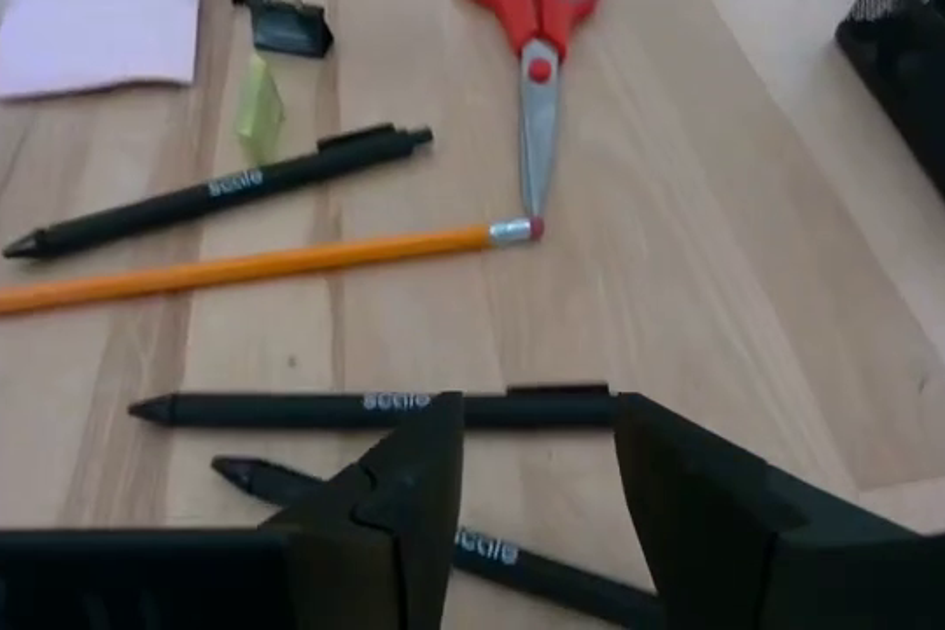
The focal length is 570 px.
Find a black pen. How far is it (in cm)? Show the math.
Pixel: (350, 151)
Endpoints: (4, 254), (427, 129)
Apparent size = sqrt((427 - 4)^2 + (254 - 129)^2) = 441 px
Physical size: about 14.5 cm
Depth = focal length * physical size / apparent size = 570 * 14.5 / 441 = 18.7 cm
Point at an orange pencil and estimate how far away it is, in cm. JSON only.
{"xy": [378, 251], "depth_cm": 18.6}
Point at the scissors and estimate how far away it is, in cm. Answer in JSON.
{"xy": [538, 44], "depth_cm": 24.9}
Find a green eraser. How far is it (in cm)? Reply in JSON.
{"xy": [261, 104], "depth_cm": 20.6}
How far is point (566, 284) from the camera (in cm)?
18.7
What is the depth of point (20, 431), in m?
0.154
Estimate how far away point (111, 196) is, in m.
0.199
